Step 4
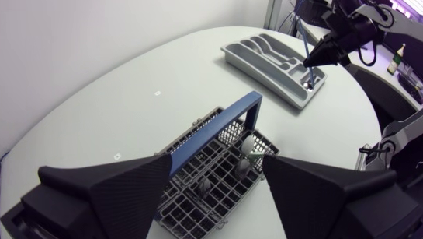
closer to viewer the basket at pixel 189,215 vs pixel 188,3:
The basket at pixel 189,215.
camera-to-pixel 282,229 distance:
299 millimetres.
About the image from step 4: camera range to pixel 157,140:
431 millimetres.
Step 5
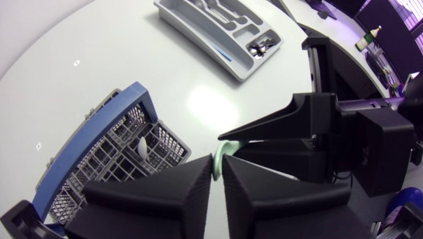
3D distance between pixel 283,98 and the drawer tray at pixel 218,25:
280 millimetres.
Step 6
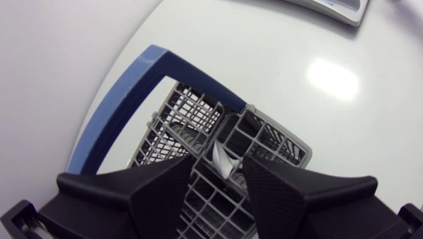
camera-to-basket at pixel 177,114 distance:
169 millimetres.
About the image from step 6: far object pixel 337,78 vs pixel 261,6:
Pixel 261,6.
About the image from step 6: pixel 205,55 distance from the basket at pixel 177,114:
215 millimetres.
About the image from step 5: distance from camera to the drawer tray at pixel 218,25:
448 millimetres.
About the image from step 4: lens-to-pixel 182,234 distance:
204 millimetres.
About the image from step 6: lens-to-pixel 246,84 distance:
281 millimetres.
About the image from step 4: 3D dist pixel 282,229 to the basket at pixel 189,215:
219 millimetres.
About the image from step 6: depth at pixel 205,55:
343 millimetres.
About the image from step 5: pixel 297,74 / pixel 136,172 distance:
552 millimetres.
